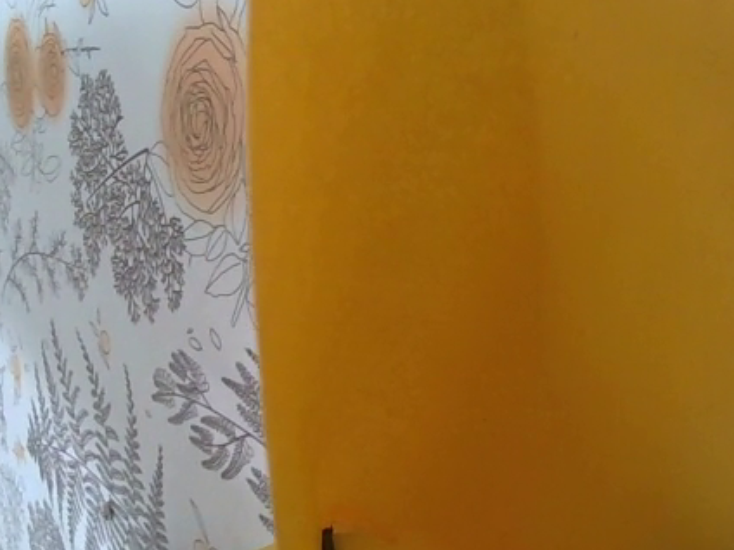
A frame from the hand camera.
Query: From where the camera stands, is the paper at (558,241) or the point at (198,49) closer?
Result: Looks like the paper at (558,241).
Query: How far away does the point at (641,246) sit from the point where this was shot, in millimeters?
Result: It's about 73 mm away.
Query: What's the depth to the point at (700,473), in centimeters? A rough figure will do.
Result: Depth: 7 cm.
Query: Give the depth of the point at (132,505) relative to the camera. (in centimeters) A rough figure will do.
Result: 20 cm from the camera.
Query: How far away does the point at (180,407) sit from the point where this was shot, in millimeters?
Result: I'd say 163 mm.
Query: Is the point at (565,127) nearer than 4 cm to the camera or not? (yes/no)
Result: No.
